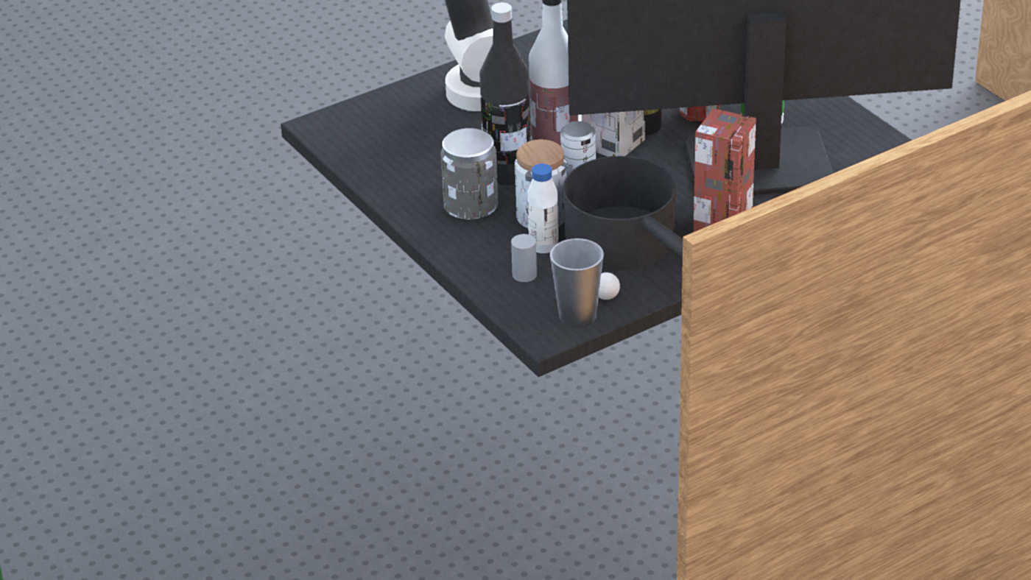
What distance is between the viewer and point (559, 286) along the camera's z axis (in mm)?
3435

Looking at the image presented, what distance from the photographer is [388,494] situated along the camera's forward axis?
4.232 m

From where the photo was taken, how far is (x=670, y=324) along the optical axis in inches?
181.09

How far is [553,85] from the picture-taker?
3711 millimetres

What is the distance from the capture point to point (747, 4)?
3.616 m

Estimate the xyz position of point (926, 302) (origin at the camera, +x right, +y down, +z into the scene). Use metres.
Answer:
(0.555, 0.016, 3.224)

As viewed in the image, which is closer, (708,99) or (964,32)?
(708,99)

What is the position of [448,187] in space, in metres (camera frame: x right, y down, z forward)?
(-0.102, -0.158, 3.671)

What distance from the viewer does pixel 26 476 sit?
14.103 ft

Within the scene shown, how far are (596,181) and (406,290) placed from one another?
1.101m

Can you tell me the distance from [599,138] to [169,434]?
1080mm

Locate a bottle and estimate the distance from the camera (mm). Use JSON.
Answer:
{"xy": [543, 208], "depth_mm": 3574}

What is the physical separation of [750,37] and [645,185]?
27.8 centimetres

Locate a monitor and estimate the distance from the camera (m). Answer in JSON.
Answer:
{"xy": [756, 63], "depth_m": 3.649}

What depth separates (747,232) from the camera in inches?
115.84

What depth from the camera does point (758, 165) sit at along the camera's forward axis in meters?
3.763

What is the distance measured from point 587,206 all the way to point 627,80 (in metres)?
0.204

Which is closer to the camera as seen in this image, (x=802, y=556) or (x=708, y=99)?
(x=802, y=556)

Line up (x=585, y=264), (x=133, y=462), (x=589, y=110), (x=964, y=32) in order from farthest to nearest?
(x=964, y=32) > (x=133, y=462) > (x=589, y=110) > (x=585, y=264)
